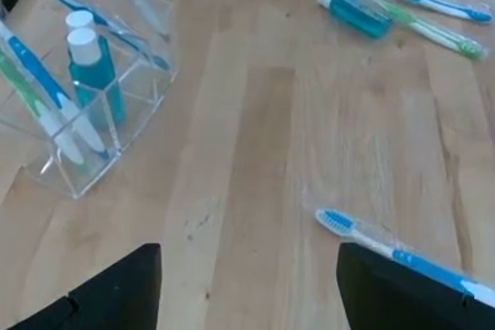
Q: how far left-right is the small blue bottle at (x=92, y=62) relative to the hand
[millimetres] A rough figure will do.
A: 105 to the left
Q: For pointing straight at the small blue bottle at (x=92, y=62), is the needed shift up or down in the camera frame?
A: up
Q: In gripper-forward terms, how far away is the small blue bottle at (x=92, y=62) from the tips in millimetres? A rough figure will do.
A: 255
